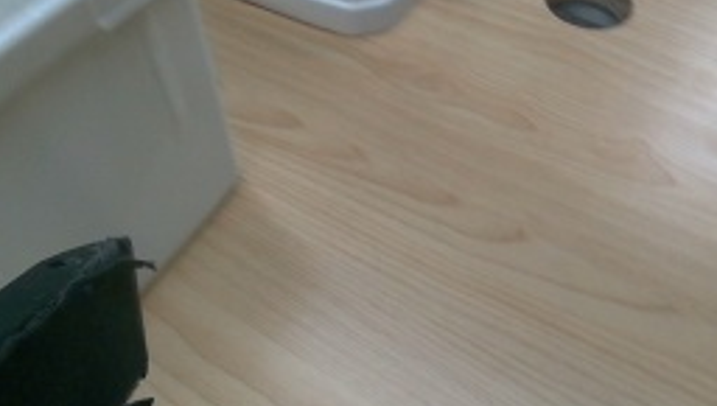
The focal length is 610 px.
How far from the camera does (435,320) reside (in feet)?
0.766

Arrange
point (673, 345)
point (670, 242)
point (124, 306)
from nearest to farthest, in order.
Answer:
point (124, 306)
point (673, 345)
point (670, 242)

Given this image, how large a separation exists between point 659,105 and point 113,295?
11.19 inches

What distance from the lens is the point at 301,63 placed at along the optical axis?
318mm

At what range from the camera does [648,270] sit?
242 mm

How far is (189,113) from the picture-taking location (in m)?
0.217

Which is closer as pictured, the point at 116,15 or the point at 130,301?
the point at 130,301

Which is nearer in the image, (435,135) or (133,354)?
(133,354)

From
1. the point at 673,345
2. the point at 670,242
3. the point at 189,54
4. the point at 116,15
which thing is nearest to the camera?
the point at 116,15

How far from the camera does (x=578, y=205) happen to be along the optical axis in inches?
10.28

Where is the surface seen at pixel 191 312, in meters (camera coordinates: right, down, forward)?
(-0.065, 0.043, 0.240)

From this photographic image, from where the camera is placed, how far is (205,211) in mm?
256

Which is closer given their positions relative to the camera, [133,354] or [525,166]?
[133,354]

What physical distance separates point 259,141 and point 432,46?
0.106 meters

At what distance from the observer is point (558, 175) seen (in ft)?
0.888

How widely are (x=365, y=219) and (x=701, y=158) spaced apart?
158mm

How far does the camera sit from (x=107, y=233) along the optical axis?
8.17 inches

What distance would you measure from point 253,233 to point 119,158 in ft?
0.248

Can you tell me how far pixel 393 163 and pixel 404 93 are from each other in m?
0.044

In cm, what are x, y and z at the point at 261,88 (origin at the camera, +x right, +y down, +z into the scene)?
(-4.8, -5.7, 30.8)

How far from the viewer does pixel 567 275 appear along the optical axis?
0.242m

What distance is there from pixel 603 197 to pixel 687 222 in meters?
0.036

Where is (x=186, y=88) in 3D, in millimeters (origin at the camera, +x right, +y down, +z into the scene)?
(-57, -38, 209)
